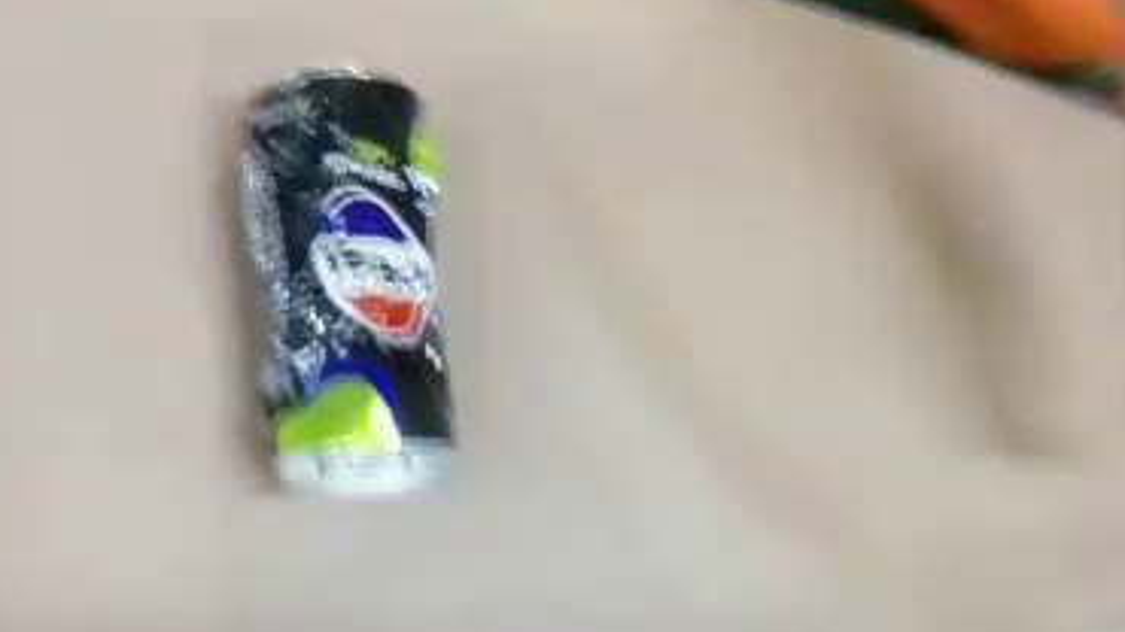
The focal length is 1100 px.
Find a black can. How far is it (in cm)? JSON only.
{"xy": [339, 287], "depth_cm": 32.7}
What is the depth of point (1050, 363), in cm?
53.1
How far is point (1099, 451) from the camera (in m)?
0.539
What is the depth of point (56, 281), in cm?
33.8
